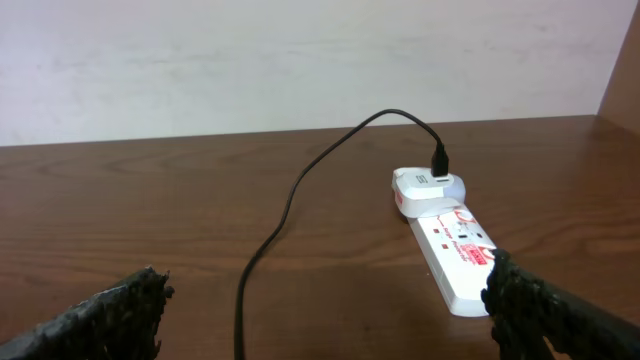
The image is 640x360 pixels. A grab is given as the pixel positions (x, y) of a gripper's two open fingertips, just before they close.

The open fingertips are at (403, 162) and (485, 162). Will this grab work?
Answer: No

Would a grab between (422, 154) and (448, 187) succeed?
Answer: Yes

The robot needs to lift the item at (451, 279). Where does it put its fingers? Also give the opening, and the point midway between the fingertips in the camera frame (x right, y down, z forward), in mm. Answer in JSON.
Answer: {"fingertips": [[399, 216], [471, 204]], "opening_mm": 81, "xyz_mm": [125, 33, 339]}

